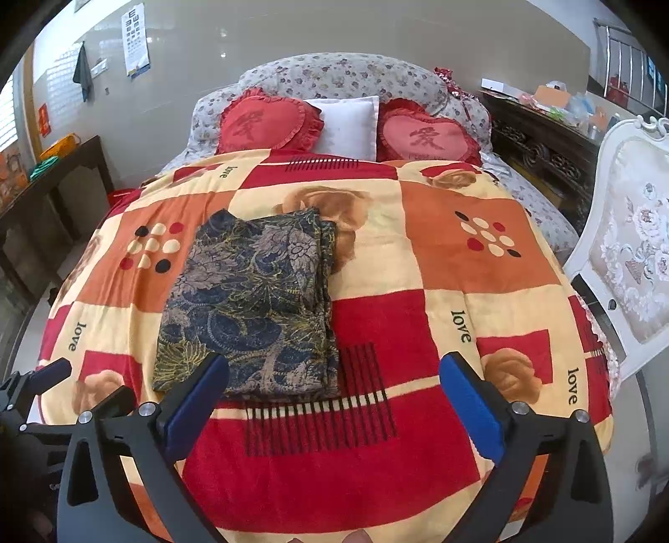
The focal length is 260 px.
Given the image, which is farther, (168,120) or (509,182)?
(168,120)

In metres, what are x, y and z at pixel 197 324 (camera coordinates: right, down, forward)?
(-0.159, 0.051, 0.263)

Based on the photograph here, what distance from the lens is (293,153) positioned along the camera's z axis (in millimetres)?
602

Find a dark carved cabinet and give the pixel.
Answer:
(540, 146)

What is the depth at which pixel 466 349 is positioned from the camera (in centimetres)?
29.1

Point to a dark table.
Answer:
(46, 188)

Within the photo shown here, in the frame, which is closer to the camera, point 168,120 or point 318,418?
point 318,418

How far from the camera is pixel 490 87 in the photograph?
0.90 meters

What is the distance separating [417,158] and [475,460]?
2.883 ft

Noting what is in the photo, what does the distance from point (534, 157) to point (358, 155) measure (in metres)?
0.82

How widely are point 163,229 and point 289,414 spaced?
405mm

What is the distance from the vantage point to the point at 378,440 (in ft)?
0.69

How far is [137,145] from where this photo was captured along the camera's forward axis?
108.2 cm

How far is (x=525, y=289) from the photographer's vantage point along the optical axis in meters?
0.35

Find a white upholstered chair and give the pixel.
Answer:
(627,267)

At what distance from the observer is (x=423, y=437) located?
208 mm

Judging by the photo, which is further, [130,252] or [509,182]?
[509,182]

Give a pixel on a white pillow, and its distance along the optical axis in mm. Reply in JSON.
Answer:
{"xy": [347, 125], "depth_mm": 779}

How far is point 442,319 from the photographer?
0.32 m

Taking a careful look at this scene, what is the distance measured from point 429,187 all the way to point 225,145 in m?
0.73

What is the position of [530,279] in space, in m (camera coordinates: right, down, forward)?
(0.340, -0.002, 0.357)
